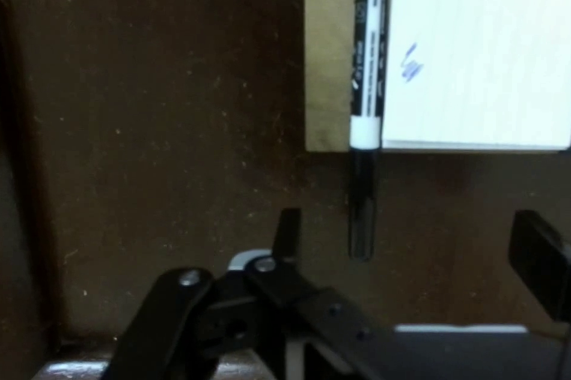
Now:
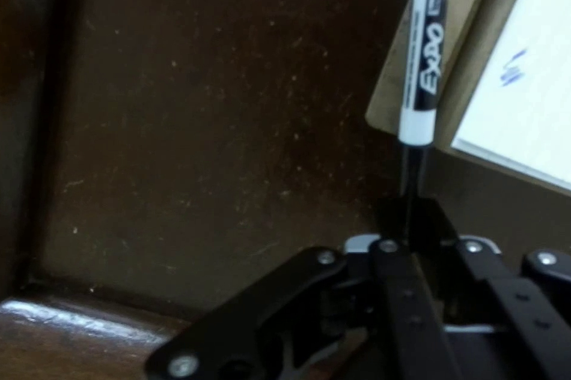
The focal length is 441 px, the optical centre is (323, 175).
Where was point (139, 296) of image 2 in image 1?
hidden
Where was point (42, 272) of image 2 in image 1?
[70, 333]
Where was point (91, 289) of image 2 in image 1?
[115, 338]
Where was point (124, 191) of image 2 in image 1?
[114, 249]
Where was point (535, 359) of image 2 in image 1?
on the gripper
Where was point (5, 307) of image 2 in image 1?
[46, 371]
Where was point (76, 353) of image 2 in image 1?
out of view
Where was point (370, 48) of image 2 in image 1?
[283, 68]
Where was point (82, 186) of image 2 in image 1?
[78, 255]
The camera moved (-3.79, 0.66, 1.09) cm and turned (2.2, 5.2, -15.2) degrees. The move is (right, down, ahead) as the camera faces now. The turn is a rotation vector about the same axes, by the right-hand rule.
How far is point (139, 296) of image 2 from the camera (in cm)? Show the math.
Match in image 1: hidden, so can't triangulate
Depth ≈ 19.2 cm
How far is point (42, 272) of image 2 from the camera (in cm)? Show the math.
Match in image 1: (70, 333)
Lens distortion: small
With the camera's turn undone = (70, 333) rotated by (-2.2, -5.2, 15.2) degrees = (-28, 280)
Shift in x = -28 − 42 = -70 px
Pixels from centre = -28 − 323 = -351 px
Depth = (focal length × move right − pixels from centre × move ahead) ÷ shift = (441 × (-3.79) − (-351) × 1.09) ÷ (-70) = (-1671.39 − (-382.59)) ÷ (-70) = -1288.8 ÷ (-70) = 18.4 cm
